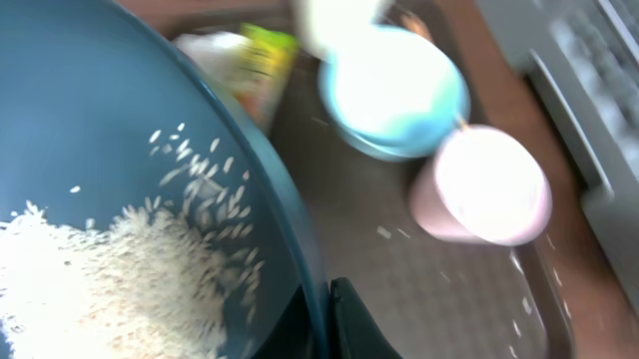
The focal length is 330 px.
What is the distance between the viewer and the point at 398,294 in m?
0.273

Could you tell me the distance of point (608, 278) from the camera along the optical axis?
0.970 ft

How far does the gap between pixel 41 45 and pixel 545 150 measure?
0.386m

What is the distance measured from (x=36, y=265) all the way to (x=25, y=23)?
0.095 m

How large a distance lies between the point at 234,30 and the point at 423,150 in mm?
224

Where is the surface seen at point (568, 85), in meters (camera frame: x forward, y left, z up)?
(0.296, -0.228, 0.088)

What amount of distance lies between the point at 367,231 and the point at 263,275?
0.184m

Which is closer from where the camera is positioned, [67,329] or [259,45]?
[67,329]

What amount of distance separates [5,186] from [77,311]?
0.059 meters

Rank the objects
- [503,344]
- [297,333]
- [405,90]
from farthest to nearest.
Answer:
[405,90], [503,344], [297,333]

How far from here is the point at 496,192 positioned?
22.7cm

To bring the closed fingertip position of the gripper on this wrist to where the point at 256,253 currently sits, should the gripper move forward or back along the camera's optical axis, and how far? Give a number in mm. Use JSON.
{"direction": "forward", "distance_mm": 18}

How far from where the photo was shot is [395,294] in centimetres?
27.3

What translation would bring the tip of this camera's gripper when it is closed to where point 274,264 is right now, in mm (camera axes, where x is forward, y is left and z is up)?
(14, 15, 5)

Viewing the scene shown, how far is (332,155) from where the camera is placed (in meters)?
0.302

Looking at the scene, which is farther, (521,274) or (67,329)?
(521,274)

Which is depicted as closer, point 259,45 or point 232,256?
point 232,256

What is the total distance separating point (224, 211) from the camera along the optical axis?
117mm

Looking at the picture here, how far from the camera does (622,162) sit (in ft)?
0.885

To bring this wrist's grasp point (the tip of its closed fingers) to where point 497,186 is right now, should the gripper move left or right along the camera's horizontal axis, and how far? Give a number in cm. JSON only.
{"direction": "right", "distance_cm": 12.5}

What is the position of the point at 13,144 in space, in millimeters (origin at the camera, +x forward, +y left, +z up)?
(126, 121, 14)

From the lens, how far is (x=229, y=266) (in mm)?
120

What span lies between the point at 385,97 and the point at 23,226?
28.5 centimetres

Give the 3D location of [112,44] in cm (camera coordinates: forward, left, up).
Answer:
(10.6, 6.9, 4.5)

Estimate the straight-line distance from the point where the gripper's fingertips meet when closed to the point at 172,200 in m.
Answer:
0.069

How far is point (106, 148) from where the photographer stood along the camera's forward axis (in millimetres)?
126

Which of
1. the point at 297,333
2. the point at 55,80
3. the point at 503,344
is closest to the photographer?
the point at 297,333
